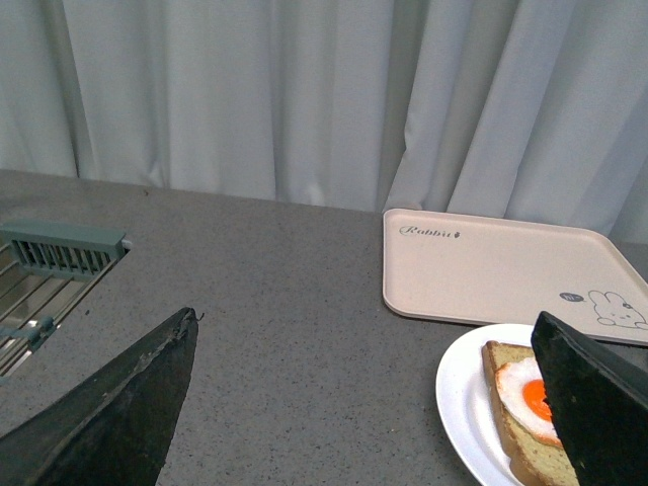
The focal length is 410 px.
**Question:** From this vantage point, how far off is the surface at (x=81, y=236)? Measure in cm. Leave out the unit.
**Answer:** 59.2

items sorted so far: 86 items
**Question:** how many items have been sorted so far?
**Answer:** 86 items

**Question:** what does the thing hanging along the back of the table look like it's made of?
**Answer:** light grey fabric

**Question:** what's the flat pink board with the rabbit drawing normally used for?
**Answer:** it looks like a cutting board, so it's normally for chopping food on.

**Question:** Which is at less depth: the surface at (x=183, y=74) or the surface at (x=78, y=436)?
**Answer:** surface at (x=78, y=436)

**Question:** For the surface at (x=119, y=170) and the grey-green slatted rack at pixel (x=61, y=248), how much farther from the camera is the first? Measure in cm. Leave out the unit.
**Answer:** 14.7

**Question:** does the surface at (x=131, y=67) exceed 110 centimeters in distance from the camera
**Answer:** No.

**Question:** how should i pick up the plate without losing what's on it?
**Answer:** keep it level and lift slowly

